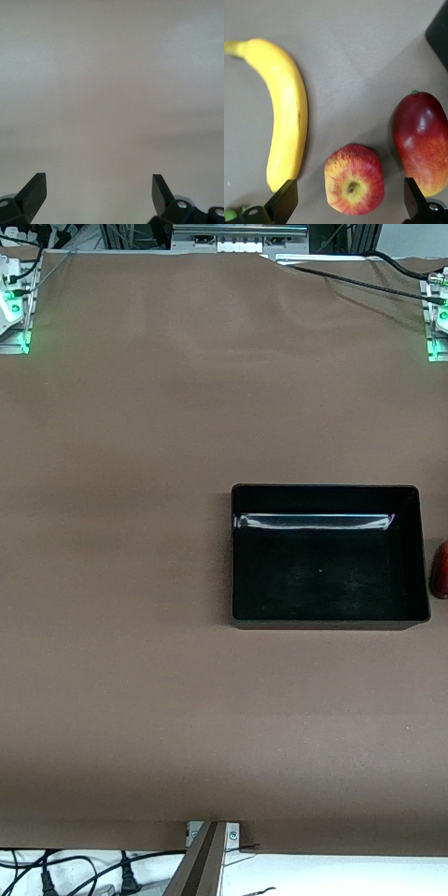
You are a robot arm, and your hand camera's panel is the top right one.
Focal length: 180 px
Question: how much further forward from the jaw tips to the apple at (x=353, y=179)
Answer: Around 1.7 cm to go.

